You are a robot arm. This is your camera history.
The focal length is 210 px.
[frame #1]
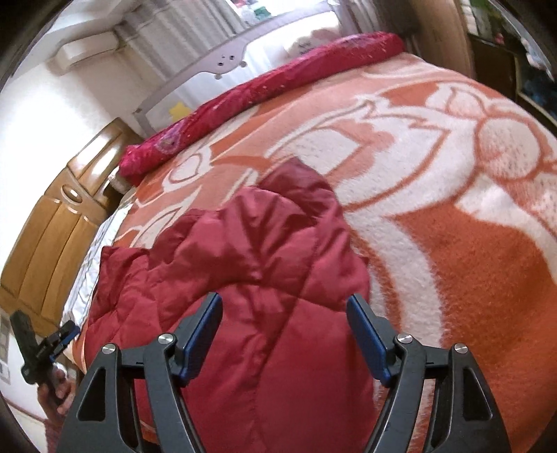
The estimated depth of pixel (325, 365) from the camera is 12.4 cm.
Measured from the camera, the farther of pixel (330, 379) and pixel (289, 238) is pixel (289, 238).
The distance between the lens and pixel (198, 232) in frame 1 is 23.4 cm.
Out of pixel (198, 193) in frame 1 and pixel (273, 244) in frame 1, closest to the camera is pixel (273, 244) in frame 1.
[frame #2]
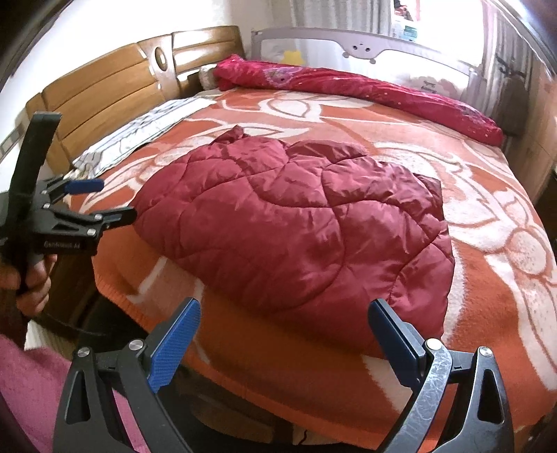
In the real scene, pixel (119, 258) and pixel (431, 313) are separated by 52.7 cm, point to point.
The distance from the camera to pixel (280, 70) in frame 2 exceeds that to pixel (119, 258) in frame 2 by 63.1 cm.
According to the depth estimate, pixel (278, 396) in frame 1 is 12.2 cm from the camera.
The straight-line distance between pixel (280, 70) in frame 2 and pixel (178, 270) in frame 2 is 125.2 cm.
